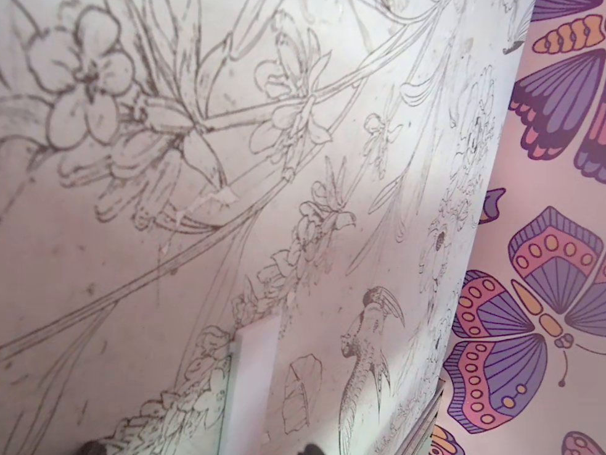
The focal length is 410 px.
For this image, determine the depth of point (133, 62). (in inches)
Estimated at 3.0 in.
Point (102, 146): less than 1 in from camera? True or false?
False
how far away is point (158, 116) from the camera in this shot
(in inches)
Somewhere near 3.3 in.
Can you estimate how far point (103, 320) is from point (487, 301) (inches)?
Around 20.9 in, point to point.
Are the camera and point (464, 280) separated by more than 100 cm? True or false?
False
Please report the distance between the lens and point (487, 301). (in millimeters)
About 549 mm.
